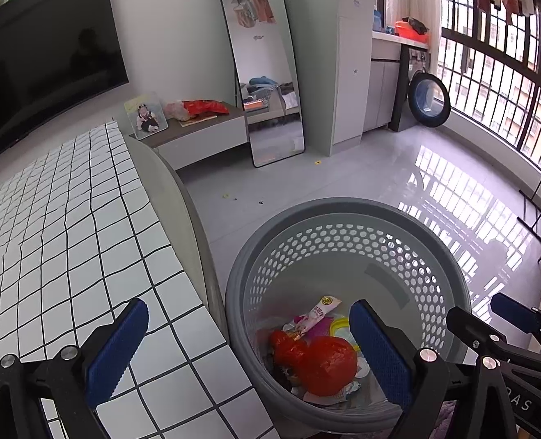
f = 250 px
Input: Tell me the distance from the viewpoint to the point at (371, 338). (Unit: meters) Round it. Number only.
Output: 0.09
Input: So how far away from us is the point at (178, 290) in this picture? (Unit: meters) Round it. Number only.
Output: 0.20
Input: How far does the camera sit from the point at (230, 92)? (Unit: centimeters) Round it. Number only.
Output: 146
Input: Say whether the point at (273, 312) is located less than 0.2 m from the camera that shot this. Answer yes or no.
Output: no
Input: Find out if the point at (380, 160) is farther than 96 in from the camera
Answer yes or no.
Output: no
